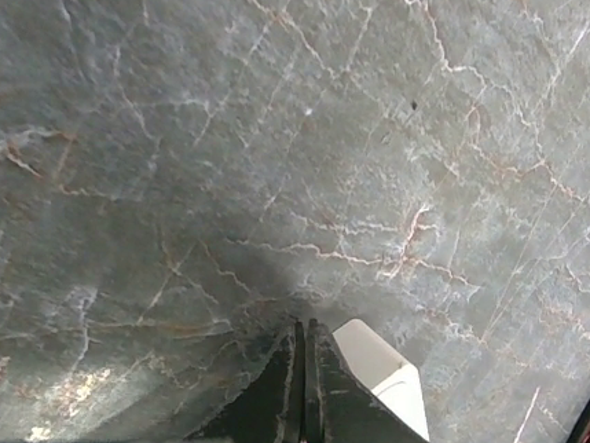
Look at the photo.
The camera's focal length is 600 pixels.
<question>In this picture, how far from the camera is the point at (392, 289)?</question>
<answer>About 6.5 inches</answer>
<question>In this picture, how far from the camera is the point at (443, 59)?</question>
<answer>About 5.4 inches</answer>
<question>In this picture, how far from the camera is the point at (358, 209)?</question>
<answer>About 5.6 inches</answer>
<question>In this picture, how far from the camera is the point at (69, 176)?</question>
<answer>About 4.0 inches</answer>
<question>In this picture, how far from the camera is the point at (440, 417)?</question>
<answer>About 8.6 inches</answer>
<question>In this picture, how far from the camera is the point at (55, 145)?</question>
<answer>About 3.8 inches</answer>
